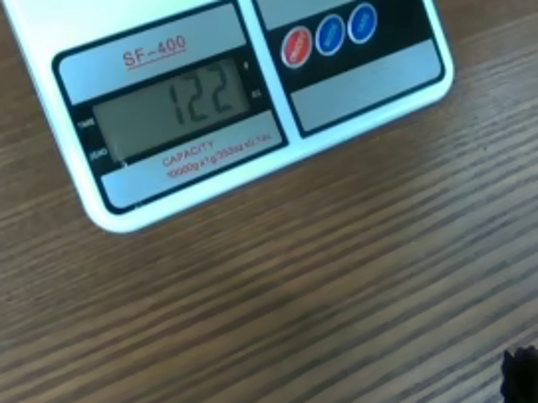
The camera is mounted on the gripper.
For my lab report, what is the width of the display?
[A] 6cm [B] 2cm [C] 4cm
[B] 2cm
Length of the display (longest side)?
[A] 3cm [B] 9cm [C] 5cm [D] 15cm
[C] 5cm
